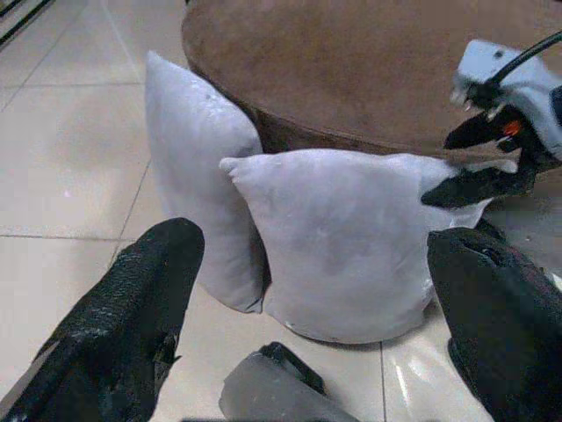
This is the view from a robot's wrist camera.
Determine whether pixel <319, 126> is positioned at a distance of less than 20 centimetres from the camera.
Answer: No.
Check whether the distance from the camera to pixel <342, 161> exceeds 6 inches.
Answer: Yes.
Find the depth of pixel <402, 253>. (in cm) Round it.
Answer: 38 centimetres.
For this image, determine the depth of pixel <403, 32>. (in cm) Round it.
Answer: 43 centimetres.
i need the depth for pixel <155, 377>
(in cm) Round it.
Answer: 7 centimetres.
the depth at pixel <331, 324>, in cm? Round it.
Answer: 53 centimetres.
